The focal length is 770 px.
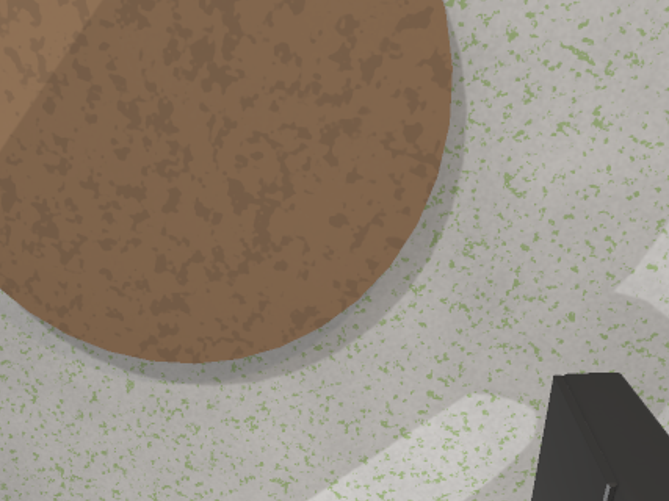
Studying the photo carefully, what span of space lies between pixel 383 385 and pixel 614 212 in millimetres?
46

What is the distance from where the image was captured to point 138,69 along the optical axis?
11.6 centimetres

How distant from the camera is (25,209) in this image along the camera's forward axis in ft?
0.410

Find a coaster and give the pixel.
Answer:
[173, 116]

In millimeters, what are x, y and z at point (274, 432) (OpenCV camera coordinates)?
(-11, 33, 136)

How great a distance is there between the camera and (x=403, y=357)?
0.423 ft

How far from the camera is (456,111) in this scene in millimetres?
116

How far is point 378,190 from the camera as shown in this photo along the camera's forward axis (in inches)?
4.61

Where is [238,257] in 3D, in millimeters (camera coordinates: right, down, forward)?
(-15, 1, 123)

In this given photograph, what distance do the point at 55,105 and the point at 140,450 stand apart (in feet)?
0.211

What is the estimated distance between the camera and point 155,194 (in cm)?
12.2

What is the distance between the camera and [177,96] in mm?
117

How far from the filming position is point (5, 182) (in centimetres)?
12.4
